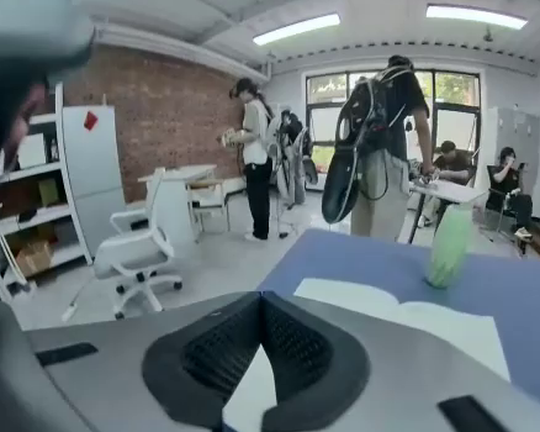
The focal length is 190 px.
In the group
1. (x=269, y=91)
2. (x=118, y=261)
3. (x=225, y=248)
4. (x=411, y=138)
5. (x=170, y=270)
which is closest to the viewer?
(x=118, y=261)

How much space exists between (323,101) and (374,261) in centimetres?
452.0

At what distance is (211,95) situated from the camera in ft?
10.300

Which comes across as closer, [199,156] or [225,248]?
[225,248]

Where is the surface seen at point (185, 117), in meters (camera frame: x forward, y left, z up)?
(2.837, 1.494, 1.713)

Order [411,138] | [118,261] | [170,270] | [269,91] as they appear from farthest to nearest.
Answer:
1. [269,91]
2. [411,138]
3. [170,270]
4. [118,261]

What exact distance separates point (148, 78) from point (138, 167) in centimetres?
140.8

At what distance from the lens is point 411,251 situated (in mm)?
370

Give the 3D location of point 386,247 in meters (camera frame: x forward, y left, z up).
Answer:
(0.398, -0.272, -0.077)

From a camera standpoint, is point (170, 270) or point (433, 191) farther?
point (170, 270)

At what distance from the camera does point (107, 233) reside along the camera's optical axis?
1684mm

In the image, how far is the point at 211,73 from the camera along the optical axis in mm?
2977

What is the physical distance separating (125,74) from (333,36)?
138.82 inches

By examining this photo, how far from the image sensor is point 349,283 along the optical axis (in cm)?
30.8

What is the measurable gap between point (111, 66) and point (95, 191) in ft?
6.038

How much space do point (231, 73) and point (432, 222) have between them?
4817 millimetres

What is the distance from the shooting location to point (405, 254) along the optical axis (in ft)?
1.187

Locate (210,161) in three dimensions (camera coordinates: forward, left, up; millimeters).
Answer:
(3540, 1209, 1098)

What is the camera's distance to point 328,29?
2172 millimetres

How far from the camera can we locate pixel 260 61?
3.545 m

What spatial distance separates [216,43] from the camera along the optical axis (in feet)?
8.501

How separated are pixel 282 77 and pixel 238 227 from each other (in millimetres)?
3831

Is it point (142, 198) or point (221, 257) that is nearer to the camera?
point (221, 257)
